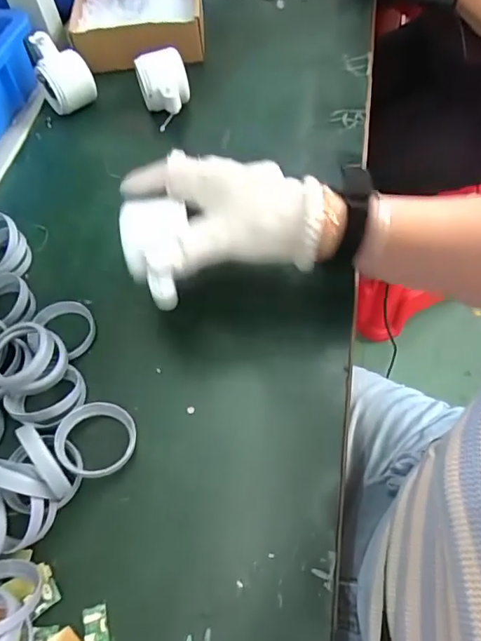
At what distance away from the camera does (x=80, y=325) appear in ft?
1.460

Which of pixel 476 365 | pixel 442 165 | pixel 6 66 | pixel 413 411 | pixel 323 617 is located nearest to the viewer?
pixel 323 617

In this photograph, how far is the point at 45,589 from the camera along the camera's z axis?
0.309 metres

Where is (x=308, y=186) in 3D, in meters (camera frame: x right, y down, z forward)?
(0.051, -0.097, 0.353)

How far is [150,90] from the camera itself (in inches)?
22.27

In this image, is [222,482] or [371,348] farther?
[371,348]

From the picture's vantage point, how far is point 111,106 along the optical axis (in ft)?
2.108

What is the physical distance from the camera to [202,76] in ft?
2.208

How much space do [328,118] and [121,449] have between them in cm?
43.6

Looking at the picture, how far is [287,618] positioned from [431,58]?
760 mm

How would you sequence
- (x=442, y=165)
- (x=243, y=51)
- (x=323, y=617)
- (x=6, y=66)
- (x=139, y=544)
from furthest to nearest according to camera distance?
(x=442, y=165) → (x=243, y=51) → (x=6, y=66) → (x=139, y=544) → (x=323, y=617)

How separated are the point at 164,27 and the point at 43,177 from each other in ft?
0.814

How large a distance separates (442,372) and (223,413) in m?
1.032

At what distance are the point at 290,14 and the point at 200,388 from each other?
59.2cm

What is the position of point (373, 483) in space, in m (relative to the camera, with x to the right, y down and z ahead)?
(0.133, 0.165, 0.456)

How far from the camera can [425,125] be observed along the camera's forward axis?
0.809m

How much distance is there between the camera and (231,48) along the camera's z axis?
0.681m

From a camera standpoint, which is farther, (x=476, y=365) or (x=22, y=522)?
(x=476, y=365)

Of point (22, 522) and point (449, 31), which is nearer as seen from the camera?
point (22, 522)

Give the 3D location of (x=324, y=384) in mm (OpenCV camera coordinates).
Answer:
(69, 55, 381)

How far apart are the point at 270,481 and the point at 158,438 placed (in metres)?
0.094

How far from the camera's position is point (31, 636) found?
29.8 cm

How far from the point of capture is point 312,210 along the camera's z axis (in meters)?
0.338
